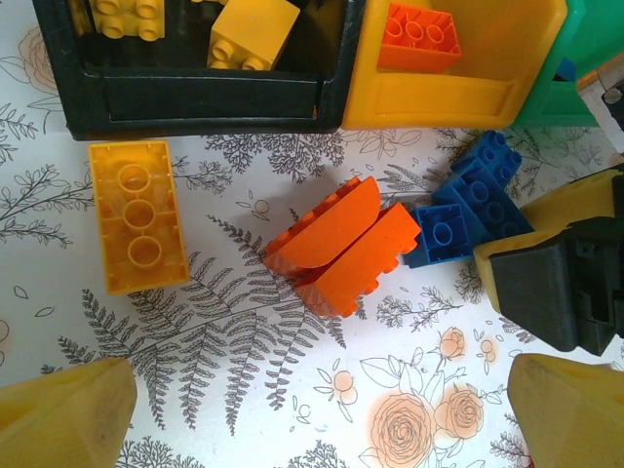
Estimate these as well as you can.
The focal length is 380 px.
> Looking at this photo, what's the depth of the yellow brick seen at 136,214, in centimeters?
16.1
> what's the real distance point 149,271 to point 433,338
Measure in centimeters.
15.8
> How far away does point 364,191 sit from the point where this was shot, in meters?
0.187
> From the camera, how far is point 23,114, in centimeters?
17.0
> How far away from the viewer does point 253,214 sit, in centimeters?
19.8
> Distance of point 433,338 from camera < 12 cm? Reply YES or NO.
NO
